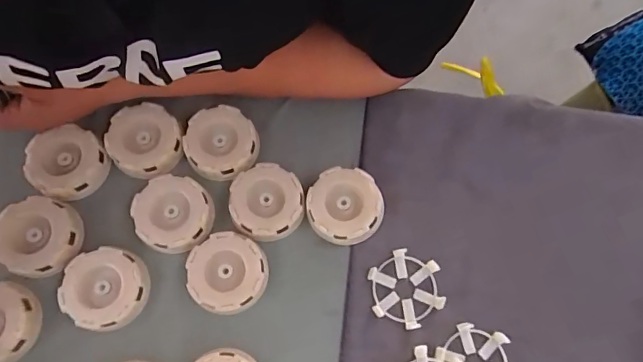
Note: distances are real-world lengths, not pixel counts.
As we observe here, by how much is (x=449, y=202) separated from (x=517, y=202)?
68mm

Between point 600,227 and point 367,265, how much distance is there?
21.4 cm

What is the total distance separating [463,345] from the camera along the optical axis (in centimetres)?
35.9

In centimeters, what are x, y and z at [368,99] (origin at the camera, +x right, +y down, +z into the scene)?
(4.3, -7.5, 42.0)

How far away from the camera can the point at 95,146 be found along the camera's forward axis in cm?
38.0

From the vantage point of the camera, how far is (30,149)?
0.374 m

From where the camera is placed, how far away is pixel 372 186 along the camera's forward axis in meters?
0.372

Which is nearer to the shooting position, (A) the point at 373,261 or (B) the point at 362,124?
(A) the point at 373,261

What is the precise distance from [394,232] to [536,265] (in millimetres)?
130

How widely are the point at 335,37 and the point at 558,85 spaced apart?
3.237 feet

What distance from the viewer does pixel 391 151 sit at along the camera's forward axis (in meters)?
0.403

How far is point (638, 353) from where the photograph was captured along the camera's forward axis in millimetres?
358

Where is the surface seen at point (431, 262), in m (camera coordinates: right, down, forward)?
(0.088, 0.065, 0.366)

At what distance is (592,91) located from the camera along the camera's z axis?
77.4cm

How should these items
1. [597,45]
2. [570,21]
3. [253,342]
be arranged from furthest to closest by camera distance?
[570,21] → [597,45] → [253,342]

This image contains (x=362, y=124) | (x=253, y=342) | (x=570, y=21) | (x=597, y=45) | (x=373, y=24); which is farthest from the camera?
(x=570, y=21)

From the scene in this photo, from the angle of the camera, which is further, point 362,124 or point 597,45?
point 597,45

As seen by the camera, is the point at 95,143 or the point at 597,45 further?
the point at 597,45

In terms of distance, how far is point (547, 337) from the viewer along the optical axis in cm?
36.3

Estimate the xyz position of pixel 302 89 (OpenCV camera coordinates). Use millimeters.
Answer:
(-17, -81, 403)

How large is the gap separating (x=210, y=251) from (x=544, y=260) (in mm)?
283

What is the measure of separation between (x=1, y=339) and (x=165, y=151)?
18.2 centimetres

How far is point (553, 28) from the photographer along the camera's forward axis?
1.182 meters
